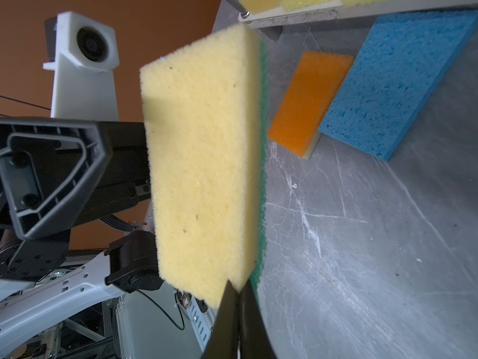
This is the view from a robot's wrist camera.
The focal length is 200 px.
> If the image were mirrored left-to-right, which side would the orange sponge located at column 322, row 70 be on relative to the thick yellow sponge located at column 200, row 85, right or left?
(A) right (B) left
B
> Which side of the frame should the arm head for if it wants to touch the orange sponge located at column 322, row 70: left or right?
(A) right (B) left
A
